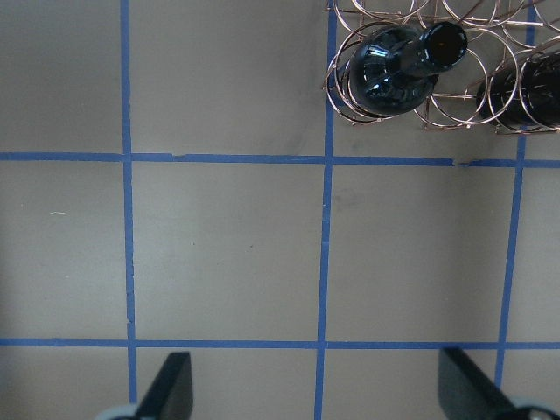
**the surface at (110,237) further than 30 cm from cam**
Yes

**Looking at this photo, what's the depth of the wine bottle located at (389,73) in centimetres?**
30.2

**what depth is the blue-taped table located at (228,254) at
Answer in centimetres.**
50.7

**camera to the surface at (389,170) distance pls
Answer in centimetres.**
49.7

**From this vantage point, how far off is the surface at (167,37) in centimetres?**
47.1

